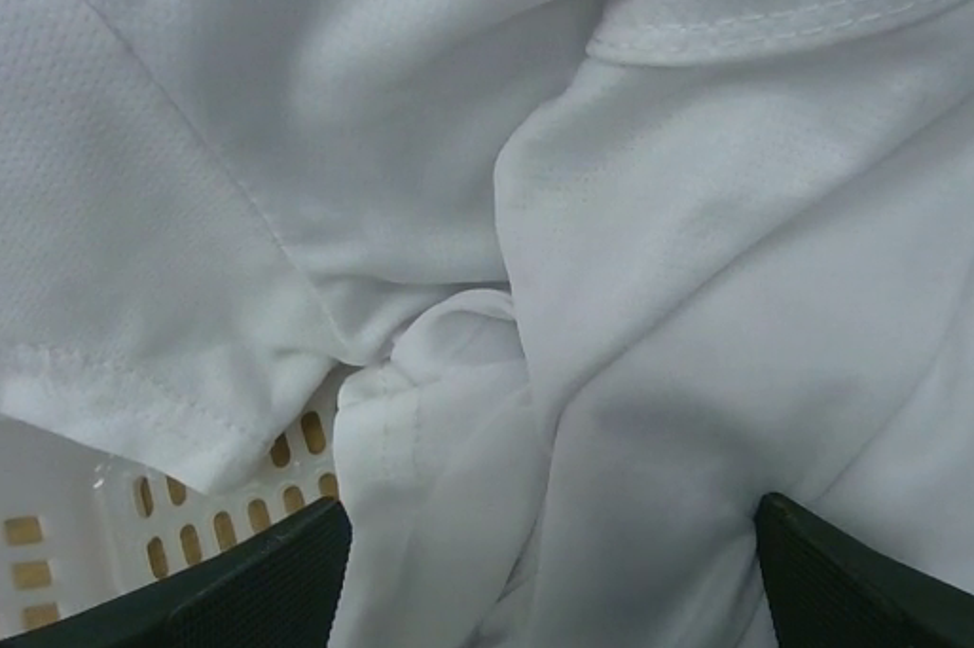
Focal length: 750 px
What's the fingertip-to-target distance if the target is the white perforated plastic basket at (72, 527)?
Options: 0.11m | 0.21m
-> 0.11m
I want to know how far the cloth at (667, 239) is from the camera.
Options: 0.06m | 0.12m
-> 0.12m
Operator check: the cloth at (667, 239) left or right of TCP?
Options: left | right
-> right
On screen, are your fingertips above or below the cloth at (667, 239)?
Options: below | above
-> below
